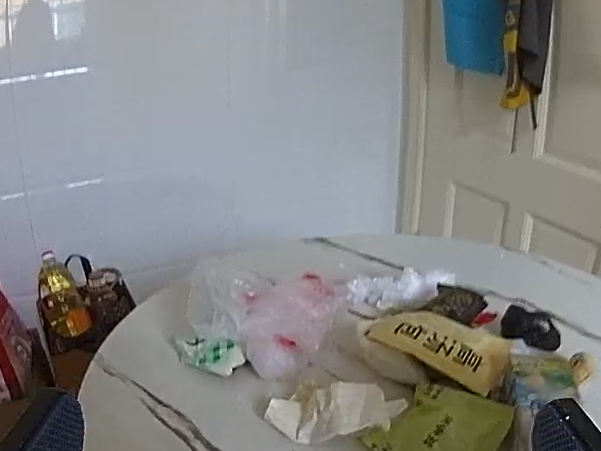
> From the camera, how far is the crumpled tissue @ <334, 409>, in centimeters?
36.8
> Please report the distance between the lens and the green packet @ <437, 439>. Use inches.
13.0
